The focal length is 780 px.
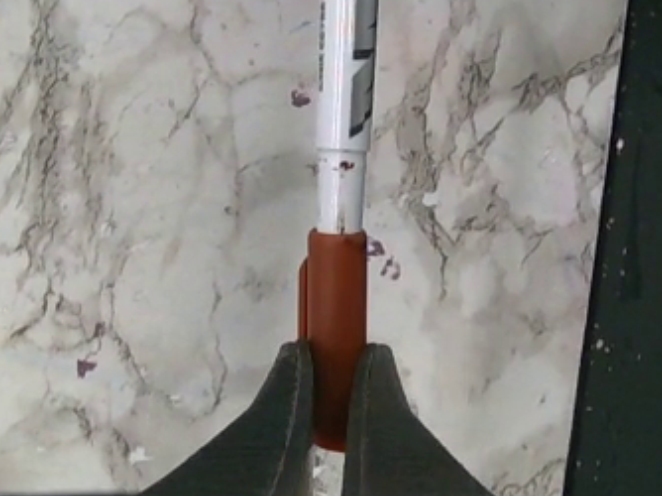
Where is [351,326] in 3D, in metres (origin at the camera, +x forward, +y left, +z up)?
(0.141, -0.004, -0.014)

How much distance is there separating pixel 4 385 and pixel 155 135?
130 millimetres

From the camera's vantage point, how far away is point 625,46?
0.343m

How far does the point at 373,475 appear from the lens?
0.084 metres

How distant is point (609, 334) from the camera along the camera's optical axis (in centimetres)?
31.5

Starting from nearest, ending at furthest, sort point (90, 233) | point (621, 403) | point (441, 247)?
point (621, 403) → point (441, 247) → point (90, 233)

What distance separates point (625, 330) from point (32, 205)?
0.884 feet

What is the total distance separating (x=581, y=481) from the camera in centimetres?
30.4

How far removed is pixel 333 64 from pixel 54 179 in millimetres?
266

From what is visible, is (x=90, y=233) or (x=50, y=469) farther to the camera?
(x=90, y=233)

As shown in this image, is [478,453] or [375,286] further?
[375,286]

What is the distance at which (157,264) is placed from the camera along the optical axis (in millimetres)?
350

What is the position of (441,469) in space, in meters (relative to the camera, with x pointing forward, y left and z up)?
(0.087, -0.012, -0.025)

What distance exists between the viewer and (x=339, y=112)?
135mm

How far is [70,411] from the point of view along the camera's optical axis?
341 mm

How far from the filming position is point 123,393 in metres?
0.339

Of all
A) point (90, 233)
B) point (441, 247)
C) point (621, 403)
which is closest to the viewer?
point (621, 403)

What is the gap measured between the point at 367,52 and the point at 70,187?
263 millimetres

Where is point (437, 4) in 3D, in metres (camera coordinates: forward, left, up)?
(0.359, -0.049, 0.112)

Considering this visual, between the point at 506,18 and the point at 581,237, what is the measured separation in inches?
4.22

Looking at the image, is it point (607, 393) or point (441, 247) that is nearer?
point (607, 393)

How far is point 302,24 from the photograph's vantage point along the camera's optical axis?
14.45 inches
